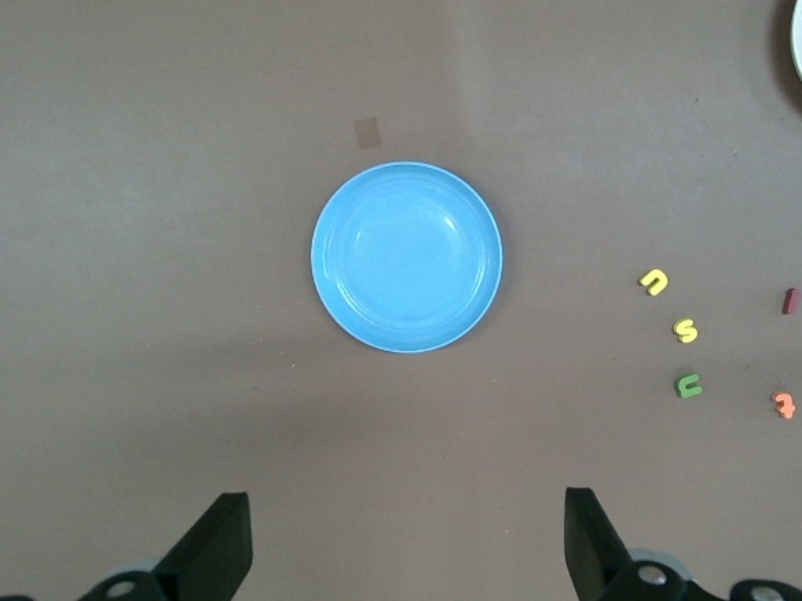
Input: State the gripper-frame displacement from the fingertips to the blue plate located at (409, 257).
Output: left by 2.8 cm; up by 7.3 cm; forward by 41.4 cm
